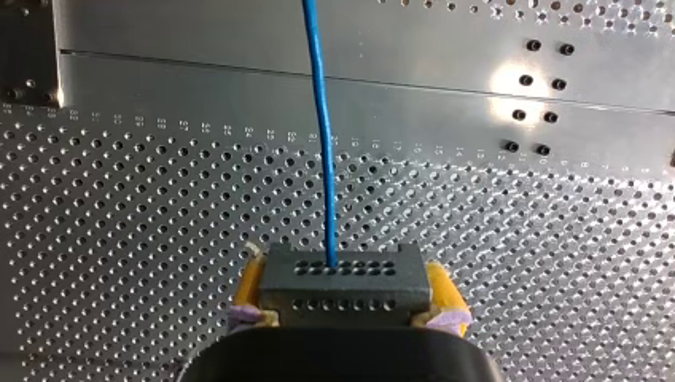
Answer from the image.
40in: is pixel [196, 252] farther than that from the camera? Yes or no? no
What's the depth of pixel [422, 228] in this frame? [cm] Pixel [422, 228] sits about 47.8cm away.
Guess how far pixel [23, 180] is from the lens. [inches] I'd say 18.0in.
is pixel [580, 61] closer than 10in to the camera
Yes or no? no
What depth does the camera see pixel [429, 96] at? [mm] Close to 437mm.
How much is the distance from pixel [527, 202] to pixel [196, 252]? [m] approx 0.332m
